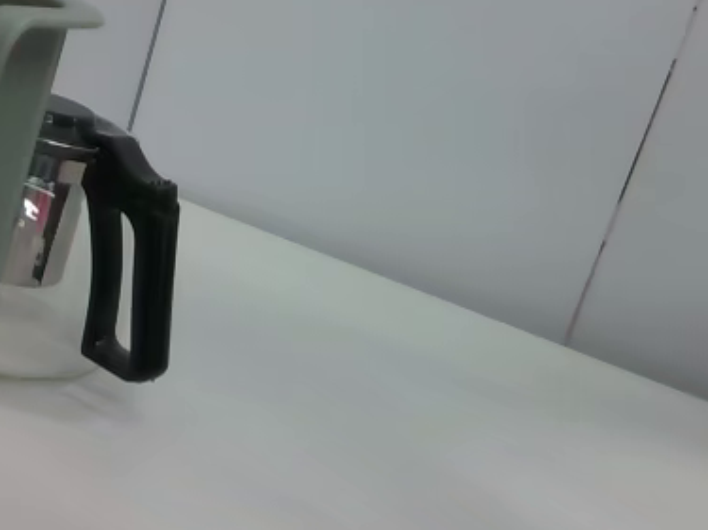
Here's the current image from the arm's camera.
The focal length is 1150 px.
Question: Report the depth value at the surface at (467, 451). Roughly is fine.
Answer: It's about 0.61 meters away.

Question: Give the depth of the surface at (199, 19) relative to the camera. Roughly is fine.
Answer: I'd say 0.89 meters.

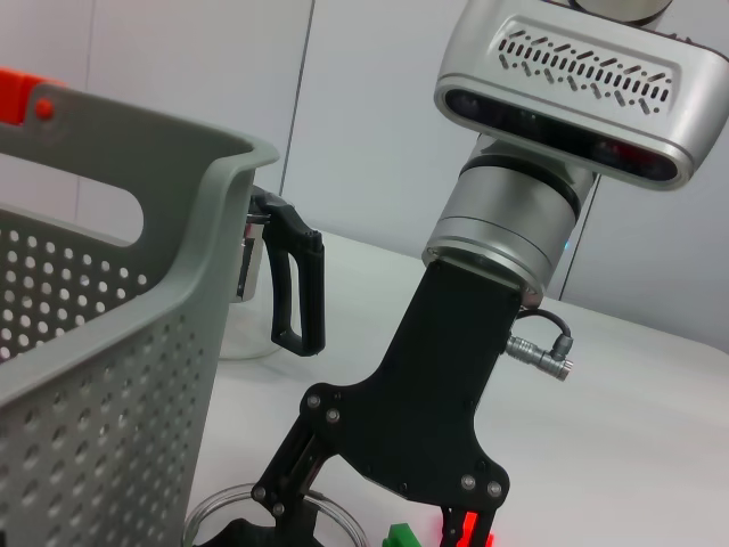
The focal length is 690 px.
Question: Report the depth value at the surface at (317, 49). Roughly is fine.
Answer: It's about 0.85 meters away.

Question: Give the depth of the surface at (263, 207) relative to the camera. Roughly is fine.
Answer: I'd say 0.49 meters.

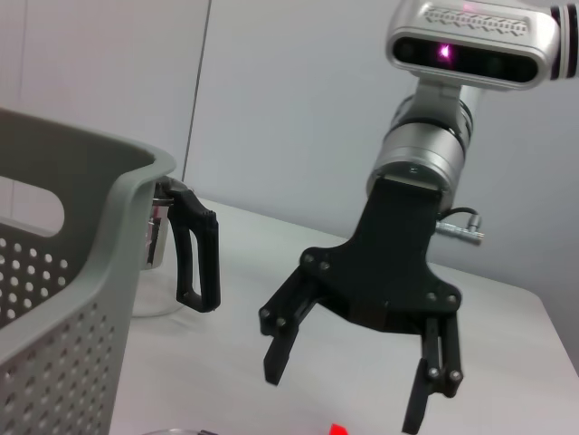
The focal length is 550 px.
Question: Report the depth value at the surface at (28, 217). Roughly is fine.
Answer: It's about 0.58 meters away.

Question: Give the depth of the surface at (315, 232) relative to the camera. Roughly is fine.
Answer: I'd say 0.85 meters.

